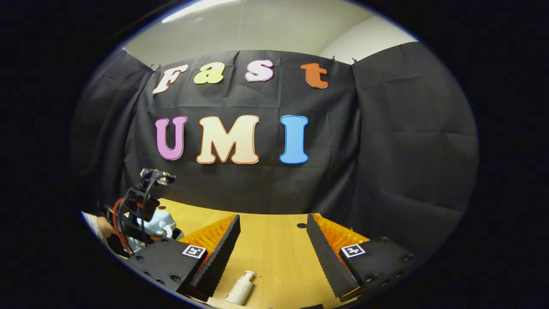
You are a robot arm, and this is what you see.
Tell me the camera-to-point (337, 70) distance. 85.7 centimeters
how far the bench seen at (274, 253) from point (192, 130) 88.7 centimeters
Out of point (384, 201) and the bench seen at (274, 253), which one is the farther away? point (384, 201)
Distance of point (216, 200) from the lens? 78.5 centimeters
